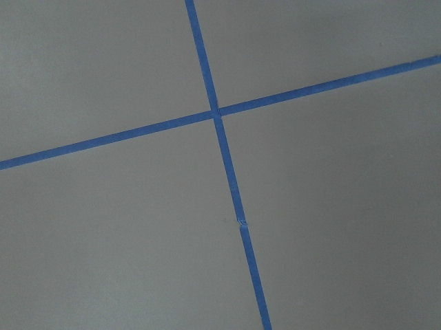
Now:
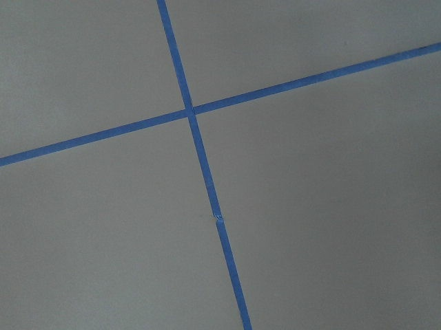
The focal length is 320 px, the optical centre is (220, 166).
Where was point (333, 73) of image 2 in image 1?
[366, 76]
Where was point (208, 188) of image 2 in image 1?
[232, 192]
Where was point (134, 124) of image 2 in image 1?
[157, 124]
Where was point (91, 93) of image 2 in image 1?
[115, 92]
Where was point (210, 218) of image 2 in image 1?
[234, 223]
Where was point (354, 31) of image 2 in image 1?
[390, 32]
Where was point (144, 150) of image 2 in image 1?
[168, 152]
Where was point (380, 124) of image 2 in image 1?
[414, 130]
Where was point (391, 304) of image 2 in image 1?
[417, 315]
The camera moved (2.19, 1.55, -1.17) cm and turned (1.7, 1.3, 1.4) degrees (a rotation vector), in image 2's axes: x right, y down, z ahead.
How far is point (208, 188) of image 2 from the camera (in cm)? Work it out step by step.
Match in image 1: (232, 192)
Lens distortion: small
Without the rotation = (232, 192) rotated by (-1.7, -1.3, -1.4) degrees = (226, 201)
Shift in x = 226 − 208 = 18 px
Pixels from centre = 226 − 220 = 6 px
Depth = (focal length × move right − pixels from centre × move ahead) ÷ shift = (320 × 2.19 − 6 × (-1.17)) ÷ 18 = (700.8 − (-7.02)) ÷ 18 = 707.82 ÷ 18 = 39.3 cm
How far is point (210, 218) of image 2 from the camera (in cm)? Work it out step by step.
Match in image 1: (234, 223)
Lens distortion: small
Without the rotation = (234, 223) rotated by (-1.7, -1.3, -1.4) degrees = (228, 233)
Shift in x = 228 − 210 = 18 px
Pixels from centre = 228 − 220 = 8 px
Depth = (focal length × move right − pixels from centre × move ahead) ÷ shift = (320 × 2.19 − 8 × (-1.17)) ÷ 18 = (700.8 − (-9.36)) ÷ 18 = 710.16 ÷ 18 = 39.5 cm
